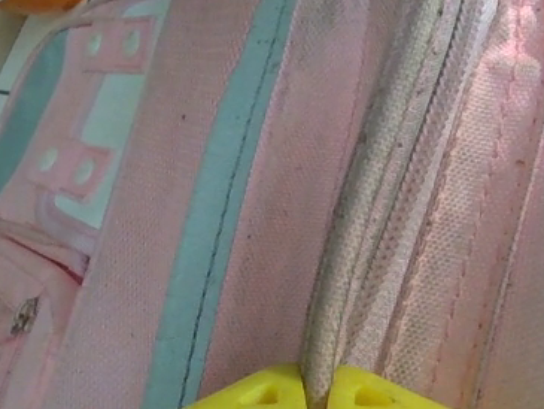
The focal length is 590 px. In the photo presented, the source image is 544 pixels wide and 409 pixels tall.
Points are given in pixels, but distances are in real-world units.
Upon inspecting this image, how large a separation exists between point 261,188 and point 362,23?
3.9 centimetres

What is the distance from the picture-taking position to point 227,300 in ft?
0.397

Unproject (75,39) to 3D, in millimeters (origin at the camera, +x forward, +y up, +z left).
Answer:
(307, 86, 102)

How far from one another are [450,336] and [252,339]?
0.038m

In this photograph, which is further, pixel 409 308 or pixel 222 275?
pixel 222 275

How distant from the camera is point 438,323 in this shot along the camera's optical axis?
97mm

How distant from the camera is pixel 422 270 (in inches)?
3.79

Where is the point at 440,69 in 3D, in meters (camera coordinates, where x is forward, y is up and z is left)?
(0.095, 0.022, -0.028)

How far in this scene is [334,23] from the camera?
12.1 centimetres

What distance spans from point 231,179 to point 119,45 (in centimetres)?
16.6

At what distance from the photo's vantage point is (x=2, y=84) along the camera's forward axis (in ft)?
1.745

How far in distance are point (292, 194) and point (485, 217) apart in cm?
3.7

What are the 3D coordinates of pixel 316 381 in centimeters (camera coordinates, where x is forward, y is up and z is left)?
(8.5, -2.5, -0.6)

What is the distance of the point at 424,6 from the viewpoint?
0.313 ft

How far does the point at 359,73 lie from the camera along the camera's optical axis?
114 mm

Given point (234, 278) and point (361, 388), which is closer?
point (361, 388)

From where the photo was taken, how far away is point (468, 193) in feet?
0.331

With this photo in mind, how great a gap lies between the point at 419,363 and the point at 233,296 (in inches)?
1.59

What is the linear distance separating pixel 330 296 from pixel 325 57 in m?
0.055

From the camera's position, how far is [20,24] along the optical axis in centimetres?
56.6
